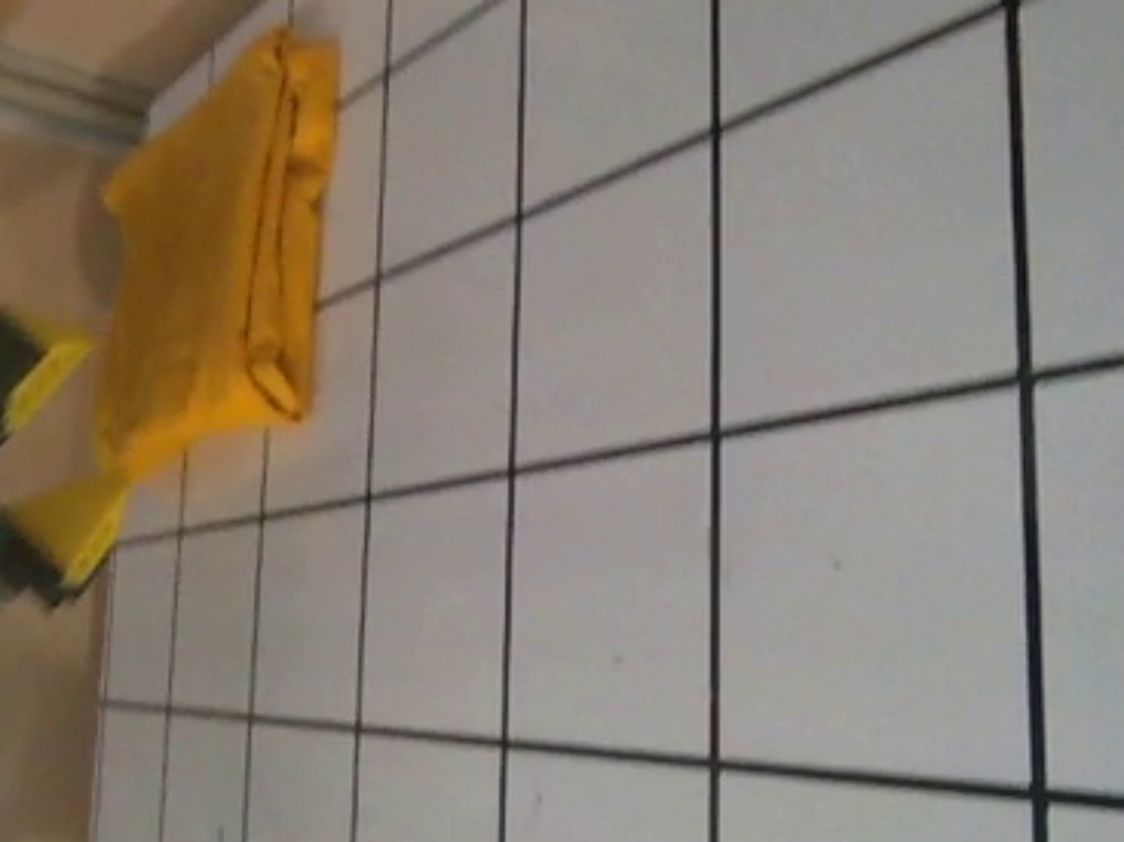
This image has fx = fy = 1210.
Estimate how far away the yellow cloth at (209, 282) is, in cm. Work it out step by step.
Real span ≈ 19.5 cm
Edge pixels: (194, 439), (229, 76)
Span in the image = √((229 - 194)² + (439 - 76)²) = 365 px
Distance from the camera = focal length × real span / span in the image = 1210 × 19.5 / 365 = 64.6 cm
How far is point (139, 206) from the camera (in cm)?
72.0
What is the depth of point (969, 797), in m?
0.29
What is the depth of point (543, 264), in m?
0.45
